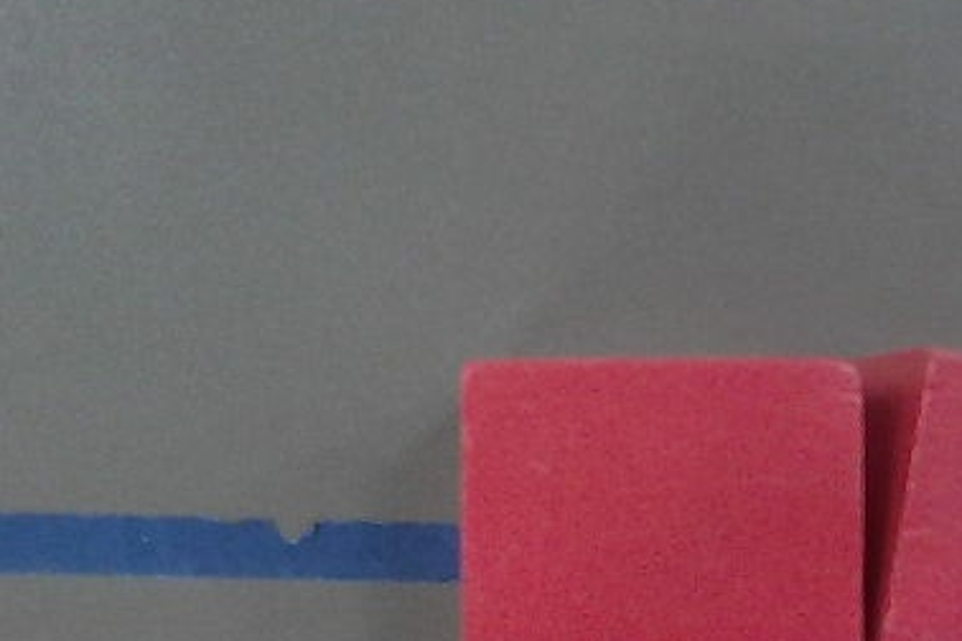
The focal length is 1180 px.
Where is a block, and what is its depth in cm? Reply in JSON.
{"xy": [660, 522], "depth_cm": 15.2}
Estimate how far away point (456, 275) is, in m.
0.197
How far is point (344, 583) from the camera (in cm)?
19.7
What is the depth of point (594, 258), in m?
0.198
